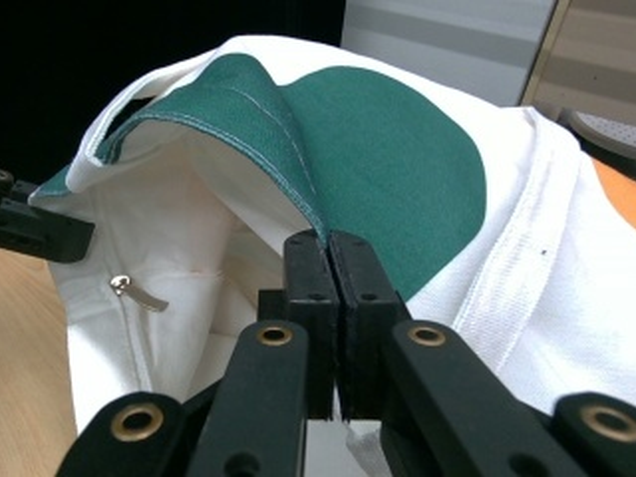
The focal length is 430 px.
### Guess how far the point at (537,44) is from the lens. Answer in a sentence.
From where the picture was taken, the point at (537,44) is about 50.8 inches away.

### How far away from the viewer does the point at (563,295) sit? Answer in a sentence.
In this image, the depth of the point at (563,295) is roughly 6.9 inches.

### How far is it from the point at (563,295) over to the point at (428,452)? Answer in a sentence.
The straight-line distance between the point at (563,295) and the point at (428,452) is 5.4 inches.

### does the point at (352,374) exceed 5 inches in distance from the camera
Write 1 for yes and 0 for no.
0

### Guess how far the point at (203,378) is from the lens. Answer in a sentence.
Along the camera's viewing axis, the point at (203,378) is 10.3 inches out.

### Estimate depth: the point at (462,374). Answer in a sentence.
The picture puts the point at (462,374) at a depth of 2.4 inches.

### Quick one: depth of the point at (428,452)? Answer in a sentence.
Judging by eye, the point at (428,452) is 2.5 inches from the camera.

